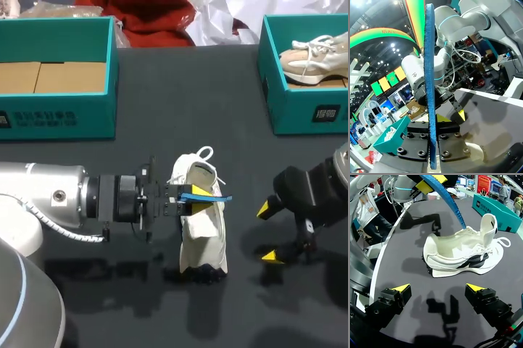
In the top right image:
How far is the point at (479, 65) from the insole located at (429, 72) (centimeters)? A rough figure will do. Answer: 308 cm
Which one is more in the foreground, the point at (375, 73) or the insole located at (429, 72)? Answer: the insole located at (429, 72)
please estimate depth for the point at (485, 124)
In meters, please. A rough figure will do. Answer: 0.25 m
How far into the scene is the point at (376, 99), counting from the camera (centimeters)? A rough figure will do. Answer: 568 cm
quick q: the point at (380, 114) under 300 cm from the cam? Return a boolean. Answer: false
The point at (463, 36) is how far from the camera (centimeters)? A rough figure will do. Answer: 26 cm
